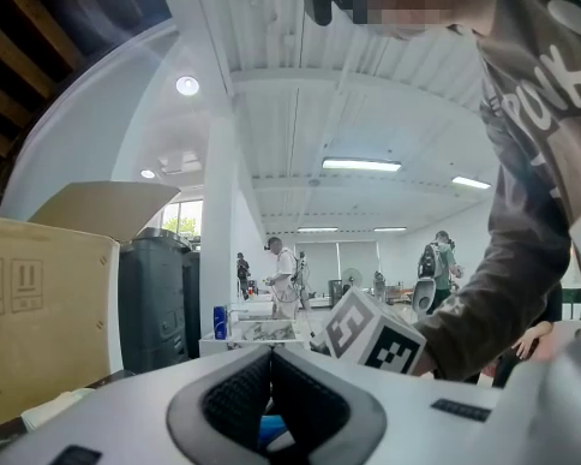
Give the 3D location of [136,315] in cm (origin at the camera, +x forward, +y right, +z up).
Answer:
(60.8, -71.7, -37.0)

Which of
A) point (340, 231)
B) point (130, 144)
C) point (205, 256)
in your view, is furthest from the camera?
point (340, 231)

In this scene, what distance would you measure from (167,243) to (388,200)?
4381mm

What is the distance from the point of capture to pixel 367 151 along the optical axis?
2773mm

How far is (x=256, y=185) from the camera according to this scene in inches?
132.39

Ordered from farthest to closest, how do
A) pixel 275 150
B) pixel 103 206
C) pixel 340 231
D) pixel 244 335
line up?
pixel 340 231 → pixel 275 150 → pixel 244 335 → pixel 103 206

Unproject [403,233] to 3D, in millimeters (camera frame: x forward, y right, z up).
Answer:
(4922, 3277, 36)

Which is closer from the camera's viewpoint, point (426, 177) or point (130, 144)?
point (130, 144)

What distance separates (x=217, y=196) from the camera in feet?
4.63

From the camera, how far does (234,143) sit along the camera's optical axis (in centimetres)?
159.9

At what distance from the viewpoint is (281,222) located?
446.7 centimetres

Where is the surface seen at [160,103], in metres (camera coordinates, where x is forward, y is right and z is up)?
(1.920, -1.720, 1.875)

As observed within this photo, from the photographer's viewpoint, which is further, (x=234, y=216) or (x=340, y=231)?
(x=340, y=231)

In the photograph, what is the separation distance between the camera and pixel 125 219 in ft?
1.09

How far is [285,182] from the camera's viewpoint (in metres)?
3.39

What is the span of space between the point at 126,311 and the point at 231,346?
532 millimetres

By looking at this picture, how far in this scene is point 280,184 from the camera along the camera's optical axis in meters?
3.38

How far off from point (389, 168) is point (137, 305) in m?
3.22

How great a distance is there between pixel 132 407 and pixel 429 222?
6237 millimetres

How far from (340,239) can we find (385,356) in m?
4.73

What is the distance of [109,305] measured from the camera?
39.2 cm

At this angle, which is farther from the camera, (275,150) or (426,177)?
(426,177)
